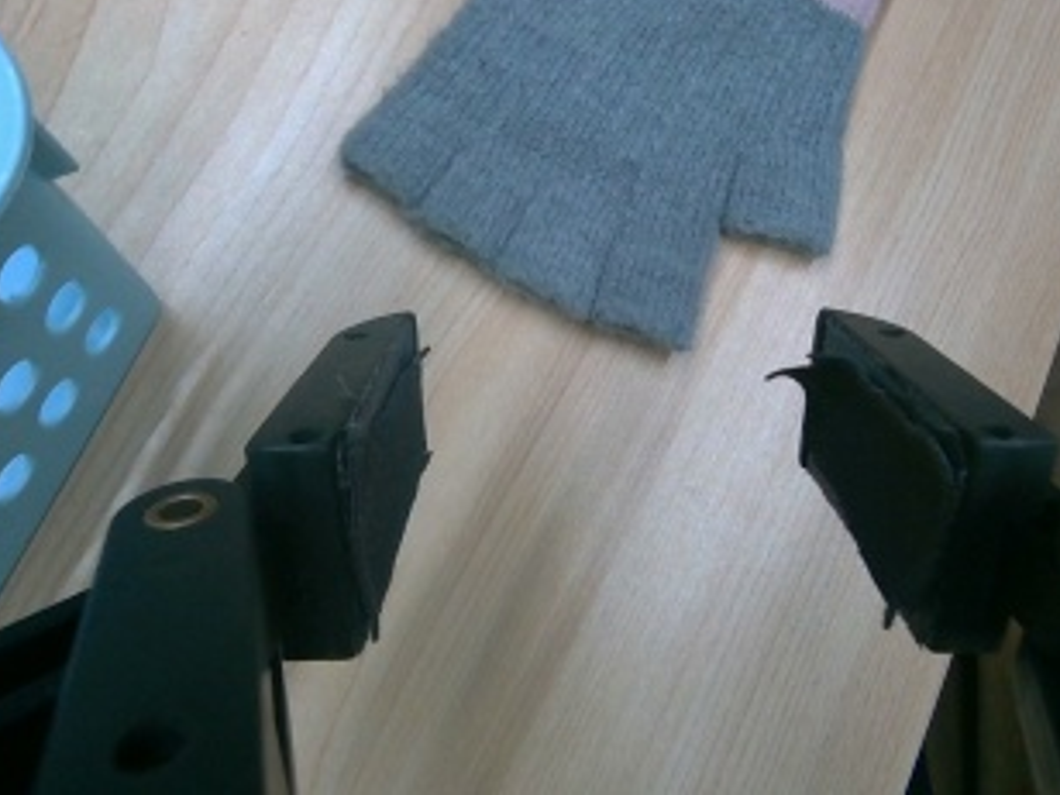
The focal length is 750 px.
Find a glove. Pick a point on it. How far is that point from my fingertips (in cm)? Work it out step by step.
Where the fingertips would meet: pixel (631, 432), depth ≈ 11.4 cm
Glove: pixel (610, 122), depth ≈ 19.0 cm
Ahead = object depth - fingertip depth = 19.0 - 11.4 = 7.6 cm
Right of the fingertips ≈ 0.1 cm
Down from the fingertips ≈ -7.4 cm
Distance = √(ahead² + right² + down²) = √(7.6² + 0.1² + (-7.4)²) = 10.6 cm
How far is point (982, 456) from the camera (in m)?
0.07
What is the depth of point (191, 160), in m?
0.17
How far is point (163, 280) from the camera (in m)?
0.17
